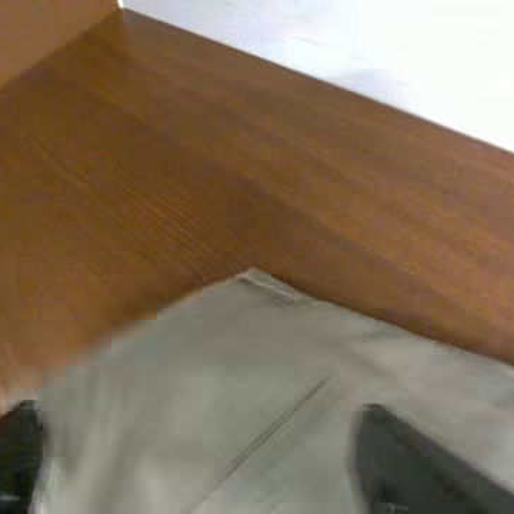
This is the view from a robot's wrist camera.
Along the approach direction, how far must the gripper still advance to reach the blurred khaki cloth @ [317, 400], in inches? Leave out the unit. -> 6.5
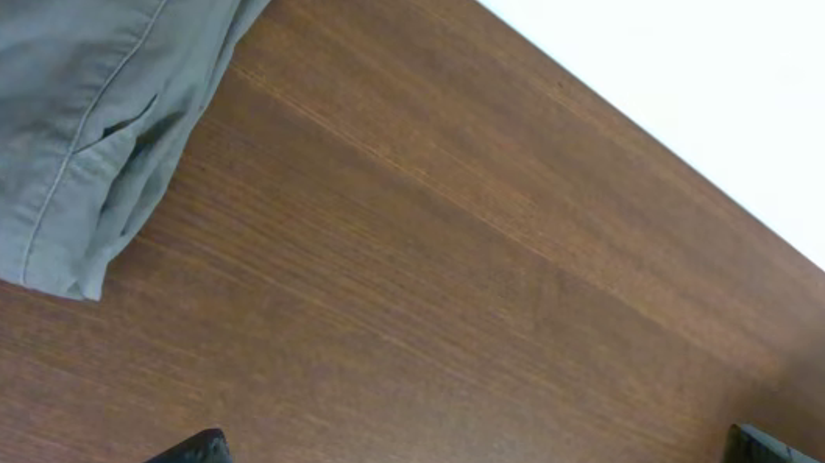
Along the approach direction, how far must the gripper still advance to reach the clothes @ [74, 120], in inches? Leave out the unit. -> 6.1
